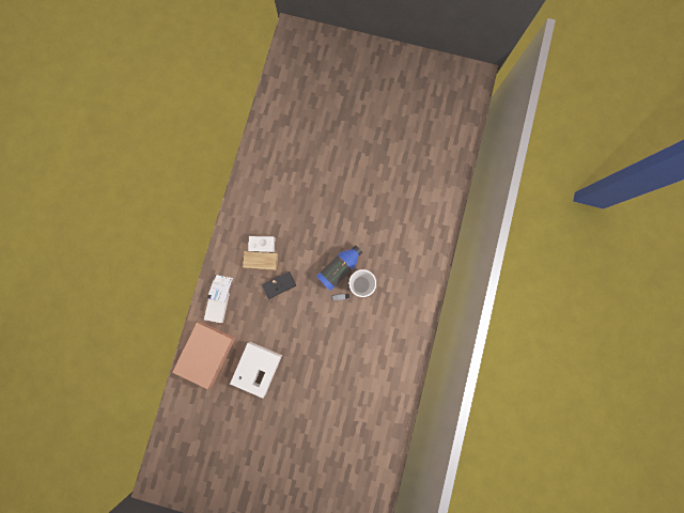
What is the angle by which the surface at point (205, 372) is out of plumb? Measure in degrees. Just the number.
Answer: 90
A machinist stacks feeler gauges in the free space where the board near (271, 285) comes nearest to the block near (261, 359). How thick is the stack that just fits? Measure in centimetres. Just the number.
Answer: 12.9
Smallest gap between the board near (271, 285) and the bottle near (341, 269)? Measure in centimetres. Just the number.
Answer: 6.4
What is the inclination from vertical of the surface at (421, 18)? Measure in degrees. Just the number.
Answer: 0
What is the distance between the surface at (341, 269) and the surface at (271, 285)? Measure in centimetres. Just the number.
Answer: 20.6
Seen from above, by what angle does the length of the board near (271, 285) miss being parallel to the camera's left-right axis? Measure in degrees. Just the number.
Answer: 26
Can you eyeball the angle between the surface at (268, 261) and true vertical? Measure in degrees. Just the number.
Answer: 90
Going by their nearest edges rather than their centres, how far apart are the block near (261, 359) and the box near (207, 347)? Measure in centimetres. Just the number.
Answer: 4.3
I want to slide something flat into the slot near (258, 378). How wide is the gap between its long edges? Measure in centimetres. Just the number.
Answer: 2.0
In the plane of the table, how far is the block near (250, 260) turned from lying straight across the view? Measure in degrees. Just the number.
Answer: 4
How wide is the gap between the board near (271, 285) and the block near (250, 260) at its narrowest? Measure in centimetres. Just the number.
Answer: 1.9
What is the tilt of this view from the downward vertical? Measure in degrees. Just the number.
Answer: 7
